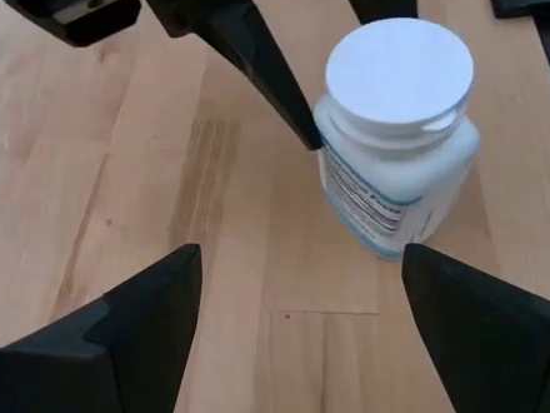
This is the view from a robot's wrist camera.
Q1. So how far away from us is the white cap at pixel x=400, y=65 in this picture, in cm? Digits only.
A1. 10.7

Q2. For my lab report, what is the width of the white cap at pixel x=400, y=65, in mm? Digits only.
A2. 37

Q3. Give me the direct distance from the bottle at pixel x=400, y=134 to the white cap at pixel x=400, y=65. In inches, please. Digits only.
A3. 0.7

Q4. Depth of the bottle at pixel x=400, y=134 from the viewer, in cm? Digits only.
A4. 10.4

